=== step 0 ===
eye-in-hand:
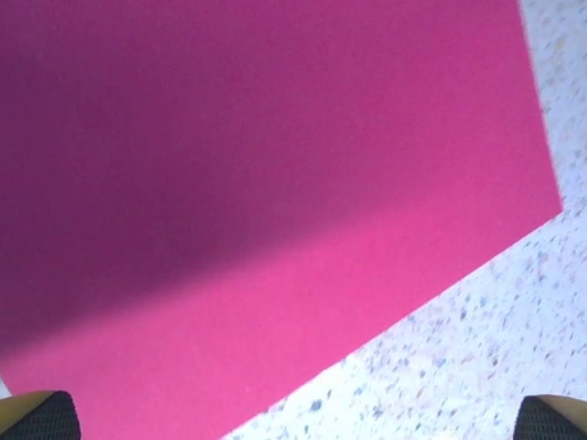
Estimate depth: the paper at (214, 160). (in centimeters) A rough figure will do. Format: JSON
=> {"answer_cm": 13}
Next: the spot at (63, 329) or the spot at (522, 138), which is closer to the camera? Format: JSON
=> {"answer": "spot at (63, 329)"}
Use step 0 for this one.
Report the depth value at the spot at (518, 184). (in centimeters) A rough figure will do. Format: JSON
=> {"answer_cm": 18}
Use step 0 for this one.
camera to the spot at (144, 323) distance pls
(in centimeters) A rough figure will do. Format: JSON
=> {"answer_cm": 12}
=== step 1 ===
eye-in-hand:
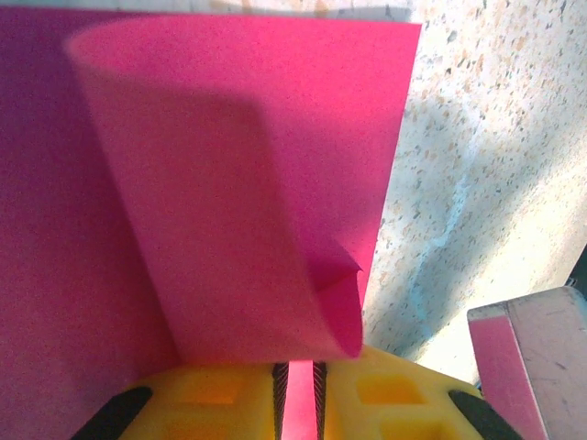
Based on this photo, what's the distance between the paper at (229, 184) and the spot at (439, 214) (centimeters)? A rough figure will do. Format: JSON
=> {"answer_cm": 8}
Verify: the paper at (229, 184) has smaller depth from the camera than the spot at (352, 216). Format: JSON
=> {"answer": true}
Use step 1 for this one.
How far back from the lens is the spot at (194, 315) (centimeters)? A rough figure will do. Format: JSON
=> {"answer_cm": 7}
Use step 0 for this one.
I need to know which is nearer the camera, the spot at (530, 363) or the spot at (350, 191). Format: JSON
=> {"answer": "spot at (350, 191)"}
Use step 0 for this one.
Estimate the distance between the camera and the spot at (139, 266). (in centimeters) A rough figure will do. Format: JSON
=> {"answer_cm": 12}
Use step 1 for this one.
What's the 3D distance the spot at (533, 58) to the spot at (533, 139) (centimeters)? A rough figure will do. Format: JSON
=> {"answer_cm": 5}
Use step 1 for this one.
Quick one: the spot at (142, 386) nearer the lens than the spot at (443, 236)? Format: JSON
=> {"answer": true}
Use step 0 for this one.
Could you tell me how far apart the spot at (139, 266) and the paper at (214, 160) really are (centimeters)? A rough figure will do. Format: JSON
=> {"answer_cm": 3}
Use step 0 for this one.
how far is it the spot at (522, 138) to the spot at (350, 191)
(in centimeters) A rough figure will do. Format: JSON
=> {"answer_cm": 8}
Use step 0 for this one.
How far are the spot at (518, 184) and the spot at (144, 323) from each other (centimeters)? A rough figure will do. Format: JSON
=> {"answer_cm": 14}
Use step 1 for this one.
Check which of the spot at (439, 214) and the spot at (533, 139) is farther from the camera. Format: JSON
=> {"answer": "spot at (533, 139)"}
